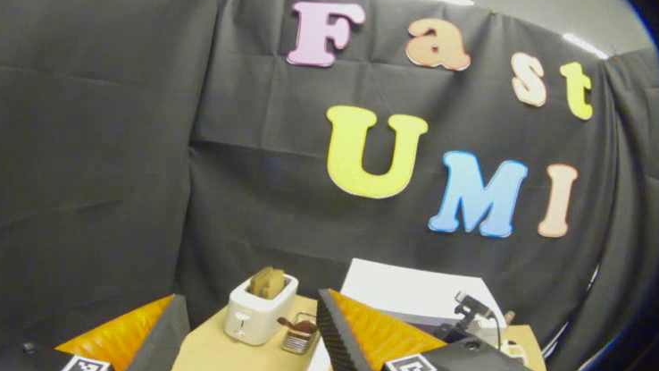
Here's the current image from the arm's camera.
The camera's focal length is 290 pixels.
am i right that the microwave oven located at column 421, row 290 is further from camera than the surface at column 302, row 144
No.
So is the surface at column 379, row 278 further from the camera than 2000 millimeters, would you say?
No.
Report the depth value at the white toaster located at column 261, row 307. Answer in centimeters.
Looks like 64.7 centimeters.
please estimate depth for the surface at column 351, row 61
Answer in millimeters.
Its depth is about 1027 millimeters.
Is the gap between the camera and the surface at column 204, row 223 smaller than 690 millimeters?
No.
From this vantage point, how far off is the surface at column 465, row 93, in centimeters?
Estimated at 97.4 centimeters.
